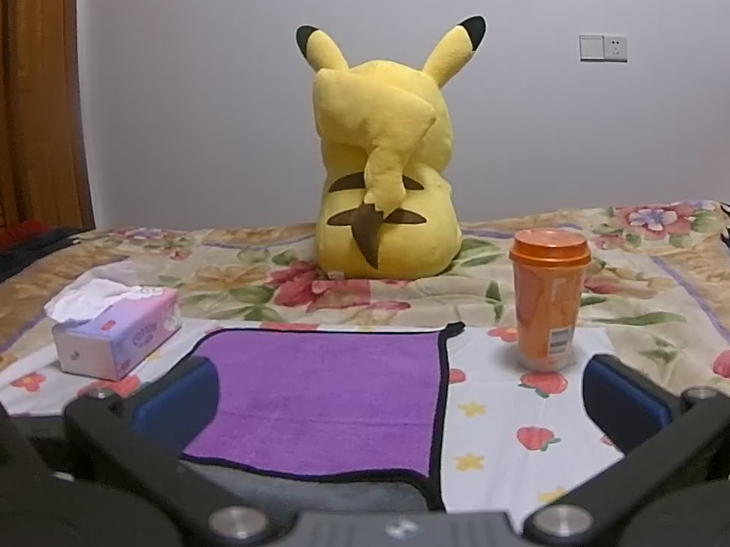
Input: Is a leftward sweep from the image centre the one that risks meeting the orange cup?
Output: no
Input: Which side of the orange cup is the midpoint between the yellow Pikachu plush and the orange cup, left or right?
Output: left
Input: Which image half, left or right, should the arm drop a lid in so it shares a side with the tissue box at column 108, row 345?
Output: left
